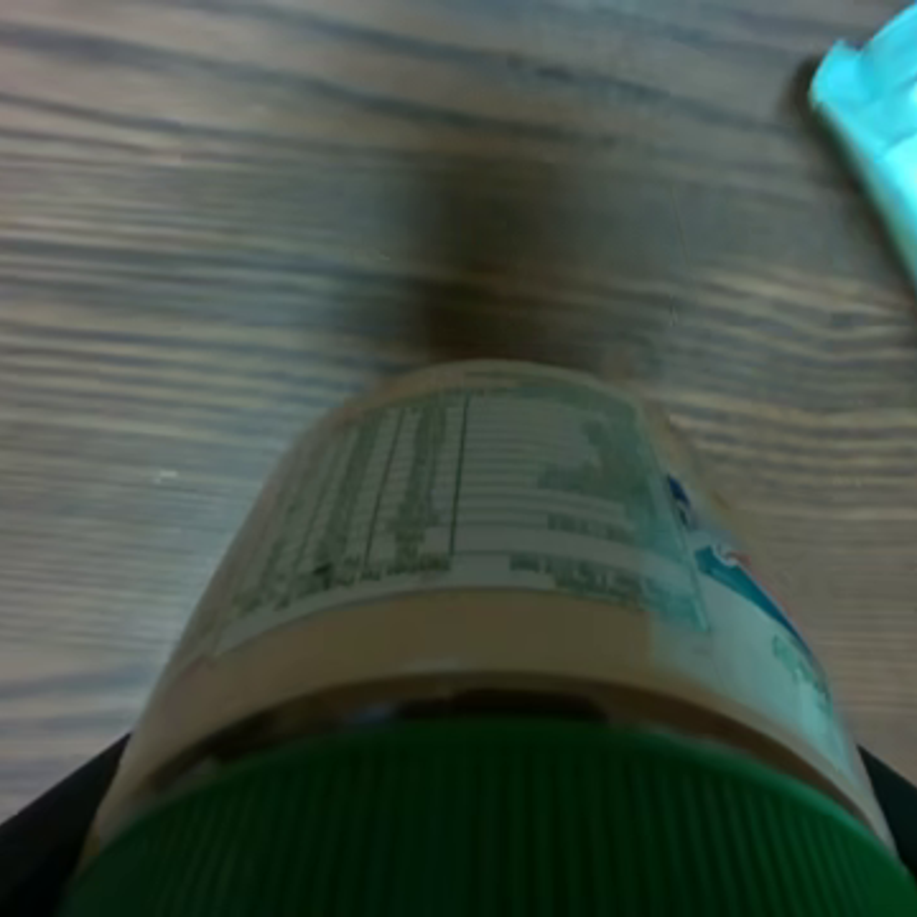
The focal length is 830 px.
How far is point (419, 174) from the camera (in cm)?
14.3
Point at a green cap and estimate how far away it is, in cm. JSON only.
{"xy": [452, 816], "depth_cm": 4.8}
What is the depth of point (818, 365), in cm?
15.6
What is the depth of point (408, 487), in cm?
7.6
